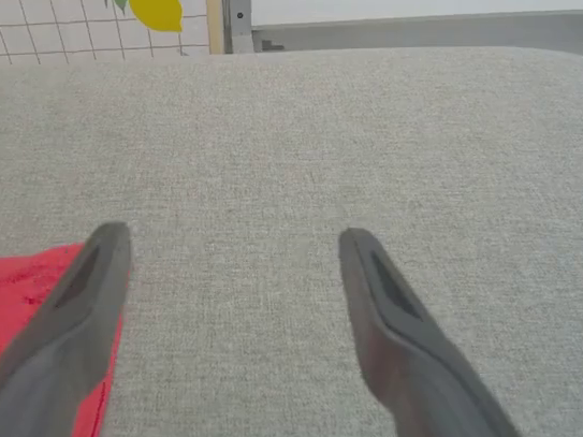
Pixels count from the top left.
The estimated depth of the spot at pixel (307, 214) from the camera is 24.0 centimeters.
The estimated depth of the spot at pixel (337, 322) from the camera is 20.0 centimeters.
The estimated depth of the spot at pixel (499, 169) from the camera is 27.4 centimeters.
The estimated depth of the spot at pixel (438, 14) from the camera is 108.0 centimeters.
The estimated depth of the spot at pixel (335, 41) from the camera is 109.4 centimeters.
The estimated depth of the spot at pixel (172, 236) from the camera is 22.4 centimeters.
